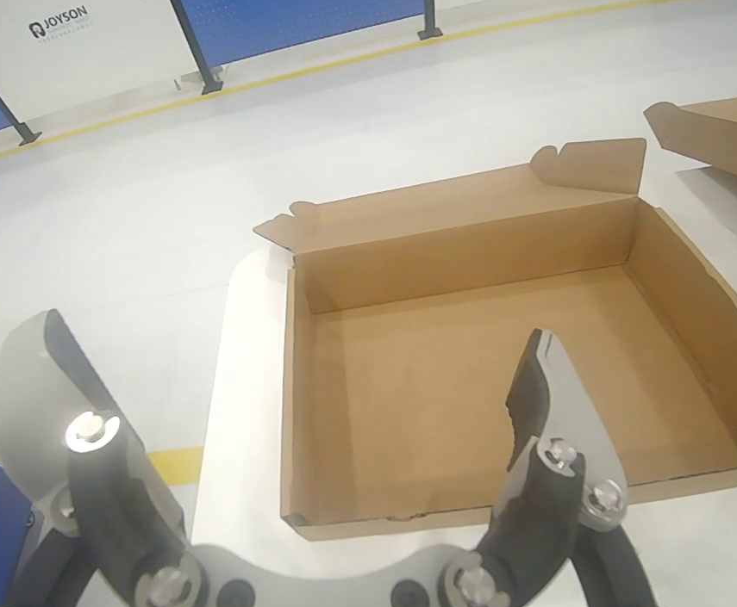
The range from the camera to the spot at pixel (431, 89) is 228.5 centimeters.
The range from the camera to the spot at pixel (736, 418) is 29.1 centimeters.
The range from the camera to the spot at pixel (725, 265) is 39.4 centimeters.
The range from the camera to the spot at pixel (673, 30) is 234.5 centimeters.
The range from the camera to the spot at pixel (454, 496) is 28.8 centimeters.
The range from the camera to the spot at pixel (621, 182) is 40.2 centimeters.
